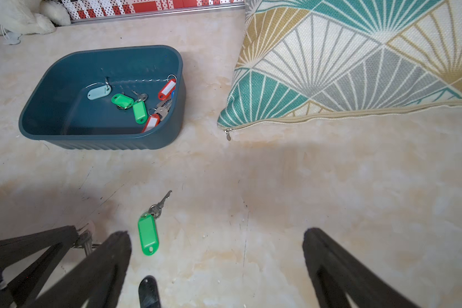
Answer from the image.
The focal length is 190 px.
- Could you tell me how far to the left or right the green tag seen at (147, 222) is from the fingers? A rough figure will do.
- 9 cm to the left
- How far left or right of the fingertips is the red tag seen at (164, 95)? A rough figure will do.
- 10 cm to the left
- How far is it, along the gripper's heading, from the fingertips to the red tag seen at (164, 95)? A rough figure will do.
- 28 cm
- How much does the wrist need to advance for the fingertips to be even with the green tag seen at (147, 222)? A rough figure will do.
- 12 cm
